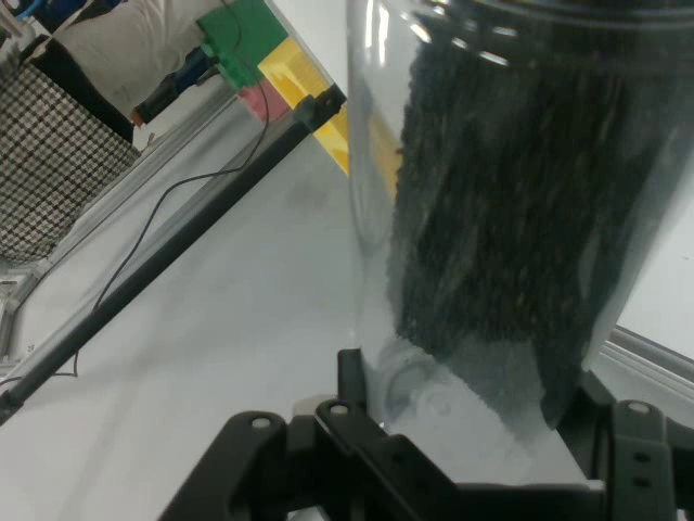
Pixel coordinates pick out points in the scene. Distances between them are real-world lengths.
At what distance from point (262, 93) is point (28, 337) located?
111.7 centimetres

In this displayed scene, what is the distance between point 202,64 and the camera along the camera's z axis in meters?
2.526

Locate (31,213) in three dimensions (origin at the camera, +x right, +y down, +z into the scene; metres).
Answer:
(-0.837, -0.124, 1.756)

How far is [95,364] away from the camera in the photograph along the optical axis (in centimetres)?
167.8

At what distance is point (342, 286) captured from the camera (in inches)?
50.80

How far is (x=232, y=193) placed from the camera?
746 mm

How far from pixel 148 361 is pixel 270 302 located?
35.3 cm

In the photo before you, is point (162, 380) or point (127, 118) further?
point (127, 118)

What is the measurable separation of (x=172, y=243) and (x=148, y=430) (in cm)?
71.7

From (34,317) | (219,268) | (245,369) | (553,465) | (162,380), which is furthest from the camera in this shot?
(34,317)

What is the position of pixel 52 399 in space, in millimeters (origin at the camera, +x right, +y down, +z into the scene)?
(-742, 353, 1666)

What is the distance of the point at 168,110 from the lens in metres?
3.116

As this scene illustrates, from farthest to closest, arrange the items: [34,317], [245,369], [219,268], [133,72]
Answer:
[34,317] > [133,72] > [219,268] > [245,369]

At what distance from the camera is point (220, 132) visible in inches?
102.60

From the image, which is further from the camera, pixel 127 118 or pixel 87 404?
pixel 127 118

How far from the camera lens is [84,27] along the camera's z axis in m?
1.715

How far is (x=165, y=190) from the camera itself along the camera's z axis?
8.113 feet

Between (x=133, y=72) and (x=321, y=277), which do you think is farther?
(x=133, y=72)

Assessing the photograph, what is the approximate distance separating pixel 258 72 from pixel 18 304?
4.087ft

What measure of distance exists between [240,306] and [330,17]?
97.3 cm

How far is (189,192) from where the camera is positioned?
7.581 feet

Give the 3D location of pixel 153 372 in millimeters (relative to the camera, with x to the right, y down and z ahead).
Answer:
(-435, 254, 1480)

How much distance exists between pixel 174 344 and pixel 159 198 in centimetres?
107.4
